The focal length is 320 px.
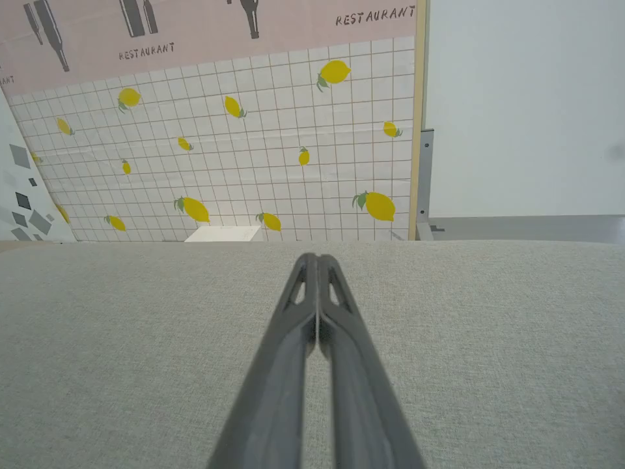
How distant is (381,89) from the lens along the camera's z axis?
0.769 meters

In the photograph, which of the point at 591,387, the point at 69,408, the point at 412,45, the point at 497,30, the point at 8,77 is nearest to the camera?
the point at 591,387

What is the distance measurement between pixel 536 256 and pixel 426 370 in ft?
0.739

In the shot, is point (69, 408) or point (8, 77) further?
point (8, 77)

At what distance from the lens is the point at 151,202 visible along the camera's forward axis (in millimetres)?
1061

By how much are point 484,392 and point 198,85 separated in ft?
2.971

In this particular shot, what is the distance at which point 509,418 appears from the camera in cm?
20.4

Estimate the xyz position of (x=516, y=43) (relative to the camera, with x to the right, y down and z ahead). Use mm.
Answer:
(518, -483, 806)

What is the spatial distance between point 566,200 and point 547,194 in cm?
6.0

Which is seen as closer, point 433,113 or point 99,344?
point 99,344

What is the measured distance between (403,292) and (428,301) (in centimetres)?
2.6

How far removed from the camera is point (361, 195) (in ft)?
2.957

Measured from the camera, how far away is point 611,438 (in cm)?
18.8

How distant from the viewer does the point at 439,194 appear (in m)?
1.035

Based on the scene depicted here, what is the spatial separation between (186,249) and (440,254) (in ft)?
1.139

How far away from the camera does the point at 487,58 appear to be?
834mm

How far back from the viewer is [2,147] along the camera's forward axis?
106.4 cm

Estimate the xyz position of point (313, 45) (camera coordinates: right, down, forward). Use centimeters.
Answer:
(0.3, -44.6, 75.3)

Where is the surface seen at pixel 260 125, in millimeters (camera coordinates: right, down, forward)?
(-141, -294, 865)

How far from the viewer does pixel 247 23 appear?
0.757 metres

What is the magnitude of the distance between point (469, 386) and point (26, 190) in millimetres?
1510

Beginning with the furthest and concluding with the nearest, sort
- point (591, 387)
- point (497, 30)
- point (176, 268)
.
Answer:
point (497, 30) → point (176, 268) → point (591, 387)

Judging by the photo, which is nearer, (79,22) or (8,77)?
(79,22)
